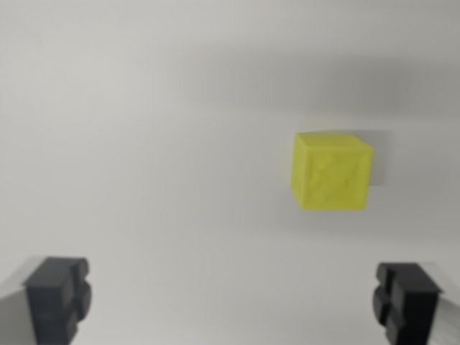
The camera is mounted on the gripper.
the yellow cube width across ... 6.8 centimetres.
